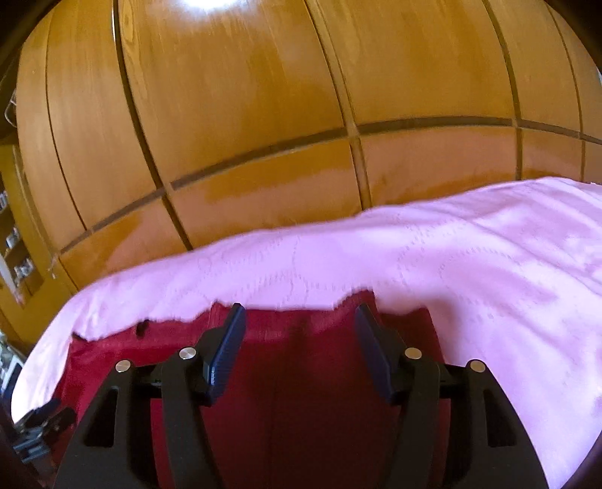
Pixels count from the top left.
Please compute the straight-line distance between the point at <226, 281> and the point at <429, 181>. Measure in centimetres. 40.1cm
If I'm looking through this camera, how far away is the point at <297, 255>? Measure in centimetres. 31.3cm
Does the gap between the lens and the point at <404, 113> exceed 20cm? yes
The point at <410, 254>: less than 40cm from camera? yes
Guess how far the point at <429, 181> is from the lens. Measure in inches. 15.3in
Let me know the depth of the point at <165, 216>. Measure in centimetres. 47.0cm
